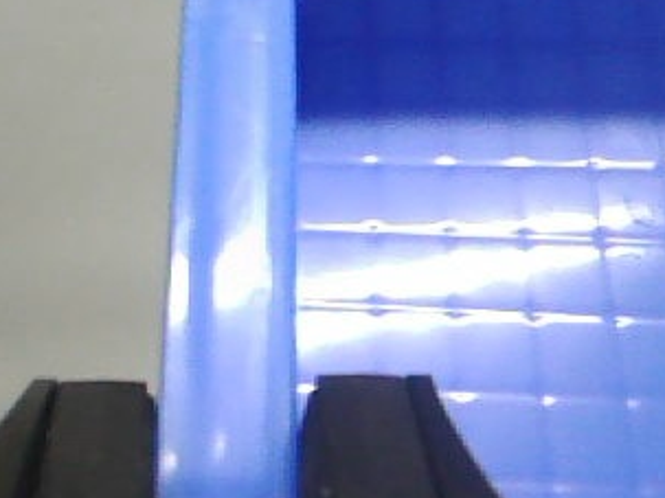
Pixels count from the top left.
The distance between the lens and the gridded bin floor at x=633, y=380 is 30.8 cm.
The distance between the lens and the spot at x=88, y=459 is 9.9 cm.
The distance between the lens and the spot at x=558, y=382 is 32.3 cm.
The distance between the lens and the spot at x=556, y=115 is 35.2 cm.
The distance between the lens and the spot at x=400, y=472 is 9.9 cm.
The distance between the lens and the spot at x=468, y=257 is 35.0 cm.
